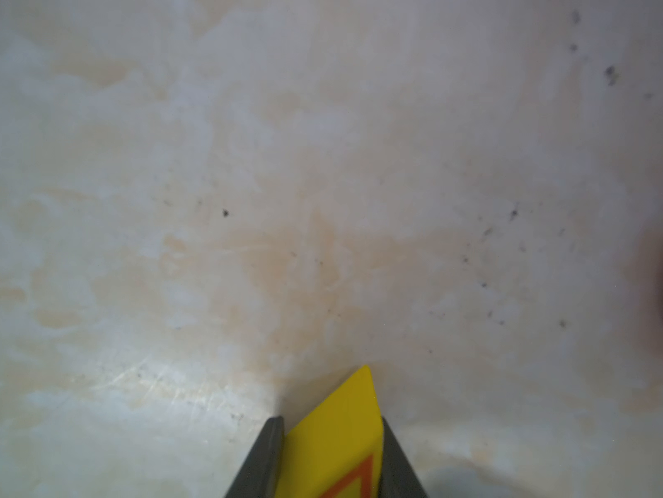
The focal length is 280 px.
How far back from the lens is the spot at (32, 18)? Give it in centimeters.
7.5

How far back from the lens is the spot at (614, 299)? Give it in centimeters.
8.8

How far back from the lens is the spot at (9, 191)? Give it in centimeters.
8.2

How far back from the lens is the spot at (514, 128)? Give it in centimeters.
8.1

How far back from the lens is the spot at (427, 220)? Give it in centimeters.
8.5

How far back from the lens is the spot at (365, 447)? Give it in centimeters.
6.8

